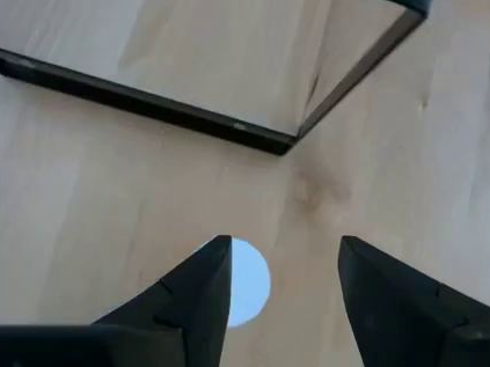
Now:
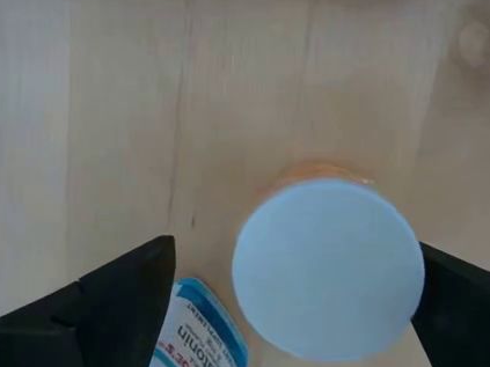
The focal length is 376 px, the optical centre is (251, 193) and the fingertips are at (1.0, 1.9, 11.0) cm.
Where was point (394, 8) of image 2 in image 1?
[264, 169]
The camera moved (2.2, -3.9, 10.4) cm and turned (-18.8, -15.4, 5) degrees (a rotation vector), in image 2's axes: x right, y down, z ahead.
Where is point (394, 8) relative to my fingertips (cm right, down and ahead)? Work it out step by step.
Match in image 1: (264, 169)
Lens distortion: small, but the parallax is too slight for a reliable depth
Depth ≈ 13.4 cm
Right of the camera = (x - centre x) * depth / focal length = (394 - 251) * 13.4 / 376 = 5.1 cm
Down from the camera = (y - centre y) * depth / focal length = (8 - 193) * 13.4 / 376 = -6.6 cm
From the fingertips = (right, down, depth) - fingertips = (5.1, -6.6, 13.4) - (1.0, 1.9, 11.0) = (4.1, -8.5, 2.4) cm
Would closing now pinch that exact spot? no
